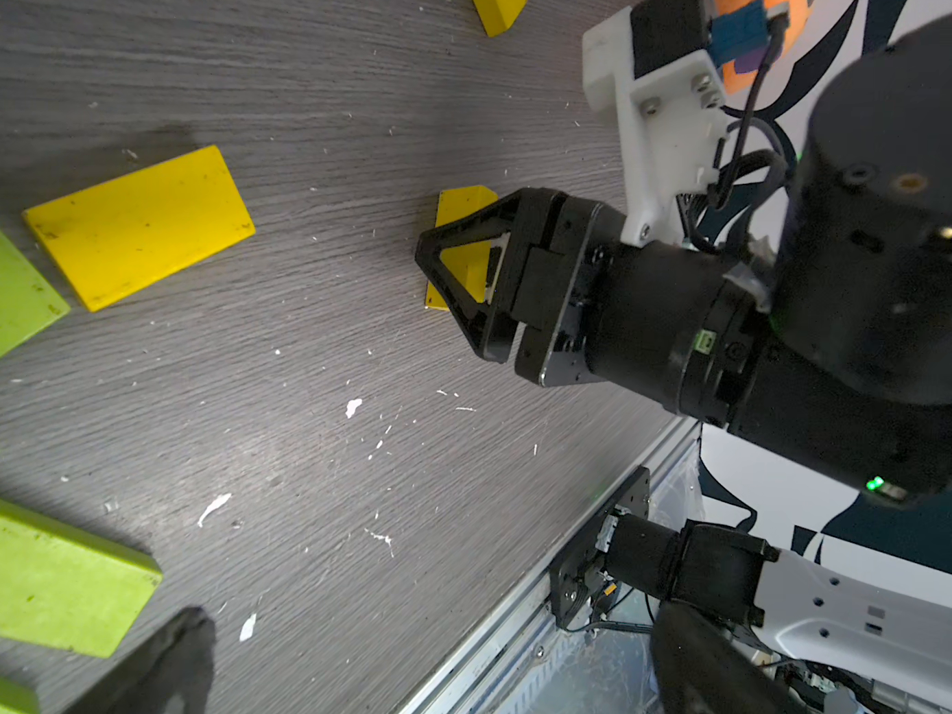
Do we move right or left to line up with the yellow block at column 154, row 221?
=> left
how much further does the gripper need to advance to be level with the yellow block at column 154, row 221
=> 9.3 cm
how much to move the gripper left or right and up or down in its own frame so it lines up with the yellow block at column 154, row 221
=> left 8.8 cm / up 6.3 cm
